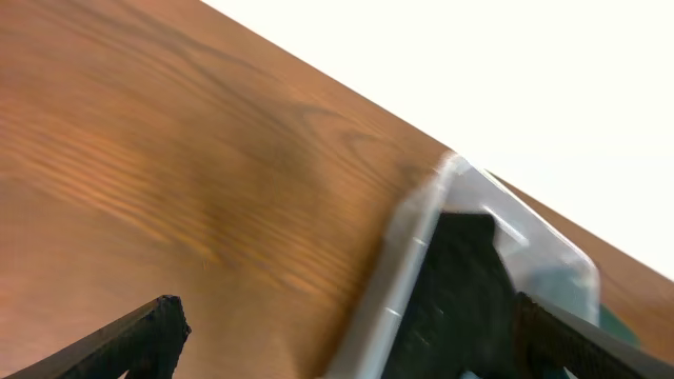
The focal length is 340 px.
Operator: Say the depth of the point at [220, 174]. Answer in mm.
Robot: 427 millimeters
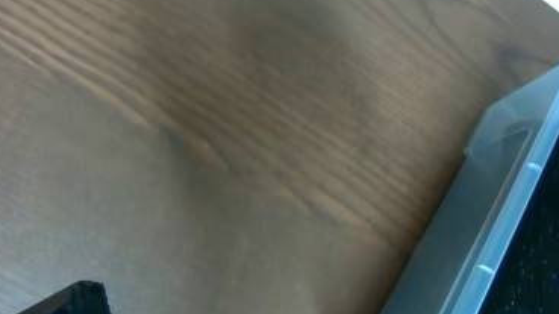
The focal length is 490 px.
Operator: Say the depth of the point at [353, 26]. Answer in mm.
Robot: 447 millimeters
